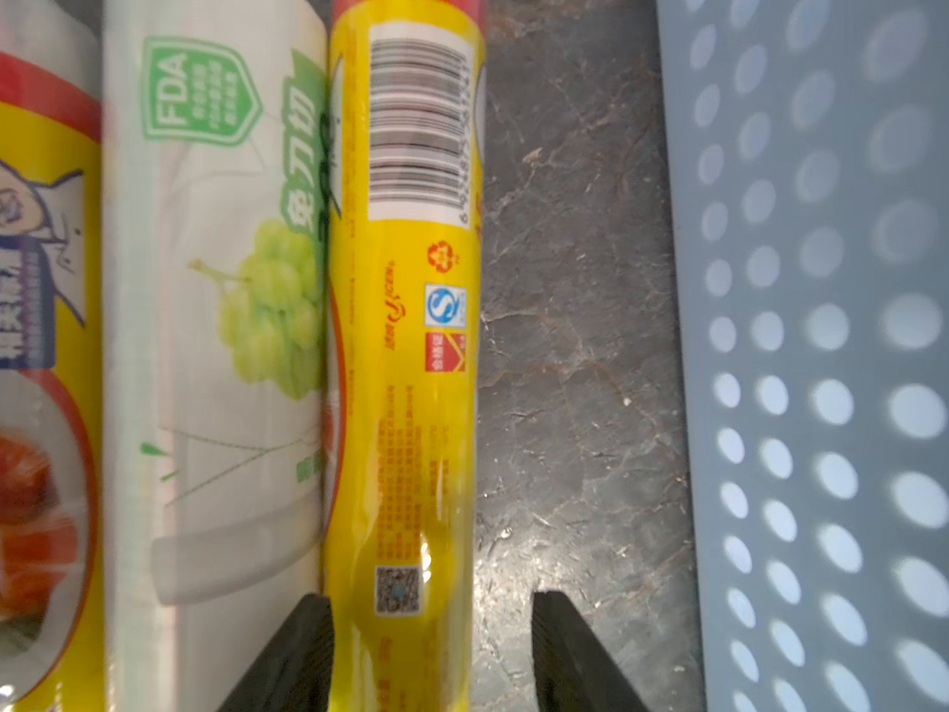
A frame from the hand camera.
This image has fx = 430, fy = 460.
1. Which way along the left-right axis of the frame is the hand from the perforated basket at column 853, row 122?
left
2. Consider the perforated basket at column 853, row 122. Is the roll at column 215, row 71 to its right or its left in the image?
left
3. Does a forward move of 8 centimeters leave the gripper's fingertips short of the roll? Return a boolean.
false
